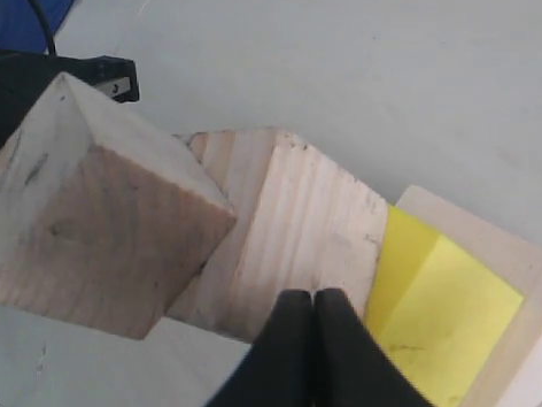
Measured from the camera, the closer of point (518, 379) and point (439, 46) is point (518, 379).
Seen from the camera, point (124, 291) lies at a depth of 12.7 centimeters.
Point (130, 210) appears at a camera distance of 11.8 centimeters.
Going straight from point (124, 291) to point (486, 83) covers 27.5 centimeters.
